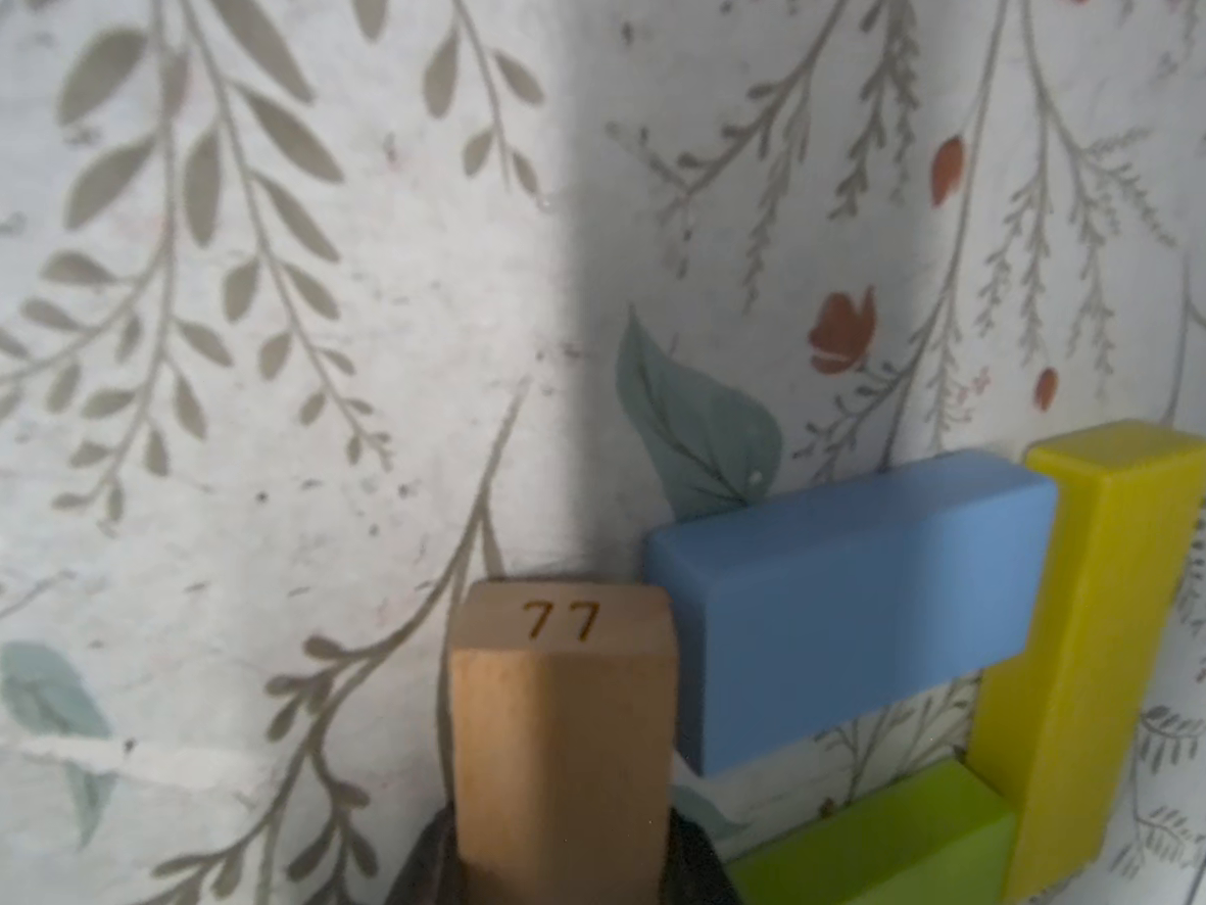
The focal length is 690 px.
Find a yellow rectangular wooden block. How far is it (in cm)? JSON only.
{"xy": [1127, 469], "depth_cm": 10.9}
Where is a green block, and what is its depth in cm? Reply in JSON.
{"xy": [869, 891], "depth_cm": 11.7}
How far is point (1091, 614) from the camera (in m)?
0.117
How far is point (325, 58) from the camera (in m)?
0.063
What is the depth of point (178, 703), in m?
0.076
